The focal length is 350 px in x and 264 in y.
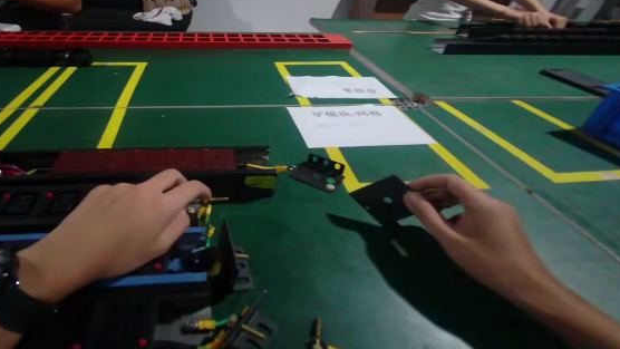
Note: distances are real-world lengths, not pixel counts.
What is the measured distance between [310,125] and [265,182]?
21.9 centimetres

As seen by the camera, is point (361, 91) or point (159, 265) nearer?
point (159, 265)

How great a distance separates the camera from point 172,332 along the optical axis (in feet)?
1.073

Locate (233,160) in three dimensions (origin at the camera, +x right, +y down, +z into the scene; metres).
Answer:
(-0.091, -0.020, 0.425)

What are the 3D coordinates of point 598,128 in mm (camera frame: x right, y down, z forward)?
(485, -116, 707)

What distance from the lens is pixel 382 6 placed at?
254.1cm

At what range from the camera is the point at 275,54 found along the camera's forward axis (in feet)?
2.789

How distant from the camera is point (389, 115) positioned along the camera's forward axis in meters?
0.678

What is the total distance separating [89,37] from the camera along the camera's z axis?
0.761 meters

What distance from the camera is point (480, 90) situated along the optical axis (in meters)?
0.840

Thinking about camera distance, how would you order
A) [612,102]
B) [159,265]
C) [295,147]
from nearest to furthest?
[159,265]
[295,147]
[612,102]

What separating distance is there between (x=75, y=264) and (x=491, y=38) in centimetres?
126.3

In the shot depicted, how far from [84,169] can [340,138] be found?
0.379m

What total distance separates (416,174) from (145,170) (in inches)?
14.49

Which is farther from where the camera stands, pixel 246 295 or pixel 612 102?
pixel 612 102

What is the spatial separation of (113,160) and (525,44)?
126.4 cm

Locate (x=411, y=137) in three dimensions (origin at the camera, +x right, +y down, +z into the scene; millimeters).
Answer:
(165, -83, 627)

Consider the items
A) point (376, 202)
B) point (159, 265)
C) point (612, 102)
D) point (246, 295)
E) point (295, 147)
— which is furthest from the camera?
point (612, 102)

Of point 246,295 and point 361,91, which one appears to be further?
point 361,91

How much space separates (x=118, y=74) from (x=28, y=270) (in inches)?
23.59

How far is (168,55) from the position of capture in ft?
2.525

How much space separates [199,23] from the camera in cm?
242.3

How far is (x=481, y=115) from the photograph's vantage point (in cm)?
73.3
